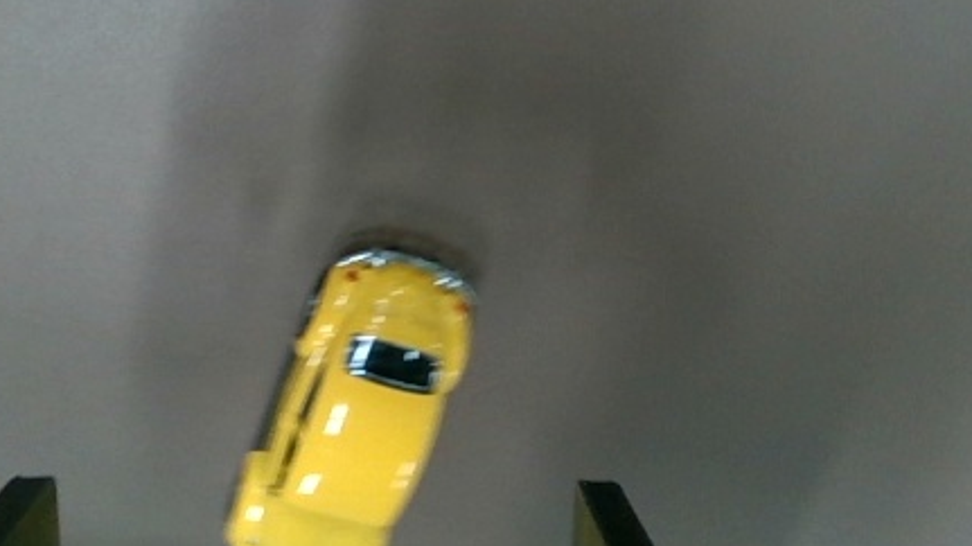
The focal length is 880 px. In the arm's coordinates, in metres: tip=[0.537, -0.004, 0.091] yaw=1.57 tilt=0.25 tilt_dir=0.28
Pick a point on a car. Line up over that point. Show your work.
Car: at (357, 418)
Going straight down, the gripper lands at: (316, 301)
Offset right in the picture ≈ 0.010 m
Offset up in the picture ≈ -0.024 m
Picture right, in the arm's axes = (cos(yaw), sin(yaw)) = (cos(1.57), sin(1.57)) = (0.001, 1.000)
Picture up, in the arm's axes = (-sin(yaw), cos(yaw)) = (-1.000, 0.001)
Move = offset right * picture right + offset up * picture up = 0.010 * (0.001, 1.000) + (-0.024) * (-1.000, 0.001) = (0.024, 0.010) m
New position = tip + move = (0.537, -0.004) + (0.024, 0.010) = (0.561, 0.006) m
Length of the move = sqrt(0.024^2 + 0.010^2) = 0.026 m
Lined up before the move (within 0.02 m)? 0.026 >= 0.02, so no
